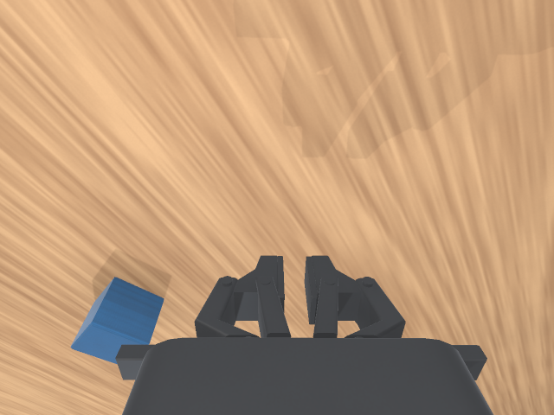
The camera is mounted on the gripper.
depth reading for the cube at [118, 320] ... 0.209 m
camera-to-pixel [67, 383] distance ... 0.328 m
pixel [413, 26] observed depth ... 0.133 m
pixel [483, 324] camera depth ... 0.260 m
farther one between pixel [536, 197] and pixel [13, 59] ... pixel [536, 197]
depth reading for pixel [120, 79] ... 0.147 m
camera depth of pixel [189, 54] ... 0.140 m
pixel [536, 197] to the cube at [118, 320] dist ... 0.257 m
